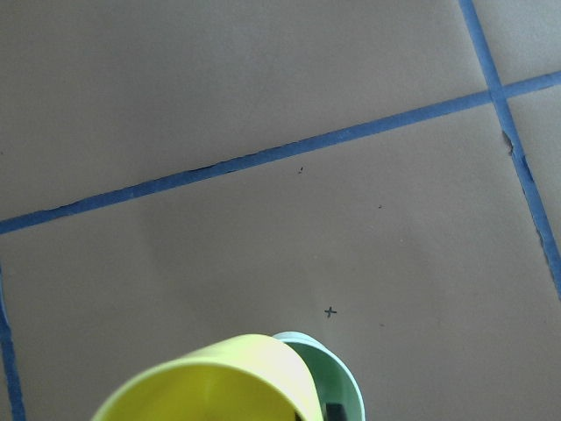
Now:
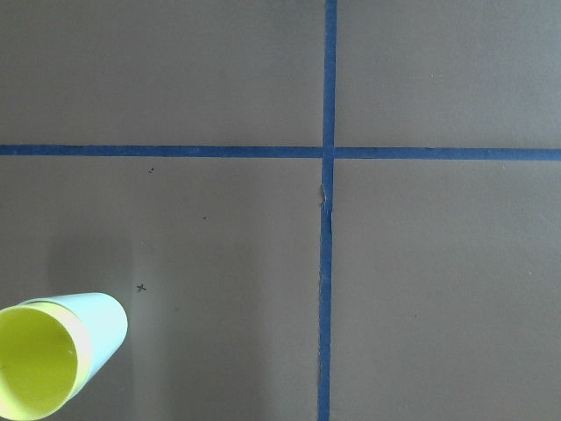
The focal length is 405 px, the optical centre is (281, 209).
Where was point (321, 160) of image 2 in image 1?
[492, 104]
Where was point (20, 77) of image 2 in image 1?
[118, 109]
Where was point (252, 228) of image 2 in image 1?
[439, 203]
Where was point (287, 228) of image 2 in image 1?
[481, 191]
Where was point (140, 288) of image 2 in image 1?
[329, 312]
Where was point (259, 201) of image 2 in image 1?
[437, 169]
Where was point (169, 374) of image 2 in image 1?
[397, 410]
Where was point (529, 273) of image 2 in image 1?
out of view
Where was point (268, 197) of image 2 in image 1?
[447, 162]
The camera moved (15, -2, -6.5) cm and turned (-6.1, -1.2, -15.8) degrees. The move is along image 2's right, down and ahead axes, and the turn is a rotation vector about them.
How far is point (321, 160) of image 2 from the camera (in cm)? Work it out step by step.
Match in image 1: (492, 104)
Lens distortion: small
With the camera's turn undone = (492, 104) rotated by (6.1, 1.2, 15.8) degrees = (536, 122)
Disparity in x = 536 - 321 = 215 px
Pixels from centre = 536 - 281 = 255 px
Depth = (focal length * move right - pixels from centre * move ahead) / disparity = (405 * 15 - 255 * (-6.5)) / 215 = (6075 - (-1657.5)) / 215 = 7732.5 / 215 = 36.0 cm
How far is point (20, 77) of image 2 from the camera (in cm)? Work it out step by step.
Match in image 1: (118, 109)
Lens distortion: small
With the camera's turn undone = (118, 109) rotated by (6.1, 1.2, 15.8) degrees = (162, 22)
Disparity in x = 162 - 20 = 142 px
Pixels from centre = 162 - 281 = -119 px
Depth = (focal length * move right - pixels from centre * move ahead) / disparity = (405 * 15 - (-119) * (-6.5)) / 142 = (6075 - 773.5) / 142 = 5301.5 / 142 = 37.3 cm
